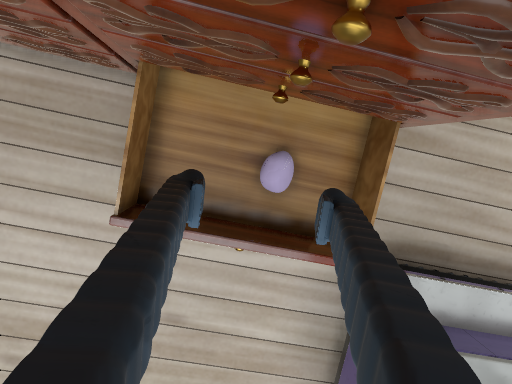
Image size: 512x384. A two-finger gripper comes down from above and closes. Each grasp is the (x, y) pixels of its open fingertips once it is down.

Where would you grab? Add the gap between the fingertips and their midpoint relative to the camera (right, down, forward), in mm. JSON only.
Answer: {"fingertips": [[257, 163], [295, 177]], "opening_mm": 89, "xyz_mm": [44, -45, 696]}

